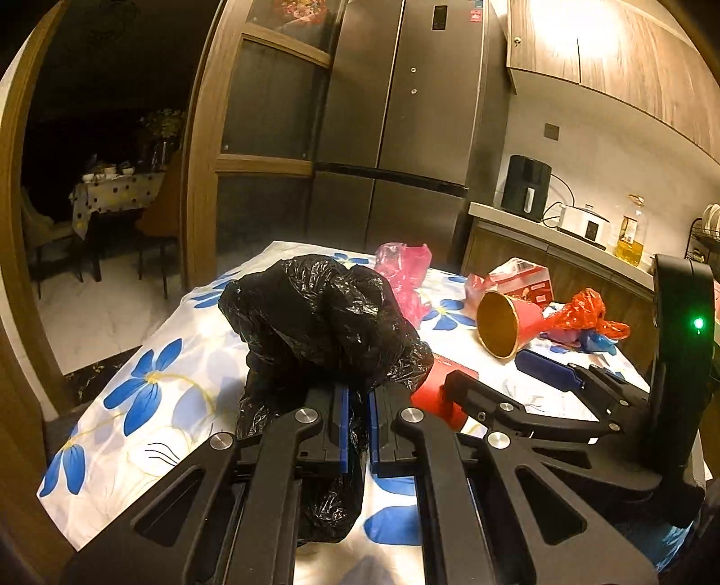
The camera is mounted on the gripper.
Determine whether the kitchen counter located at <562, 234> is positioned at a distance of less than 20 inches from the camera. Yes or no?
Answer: No
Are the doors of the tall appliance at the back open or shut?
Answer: The doors of the tall appliance are shut.
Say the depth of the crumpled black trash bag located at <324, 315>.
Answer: Approximately 3.8 inches
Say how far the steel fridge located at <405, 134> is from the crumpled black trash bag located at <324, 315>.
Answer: Approximately 40.8 inches
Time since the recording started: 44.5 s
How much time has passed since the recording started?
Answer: 44.5 seconds
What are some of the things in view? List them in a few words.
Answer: Plastic bags, red cup, floral tablecloth, fridge, cabinets
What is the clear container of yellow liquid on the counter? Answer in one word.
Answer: Bottle
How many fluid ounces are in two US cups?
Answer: Two US cups hold 16 US fluid ounces.
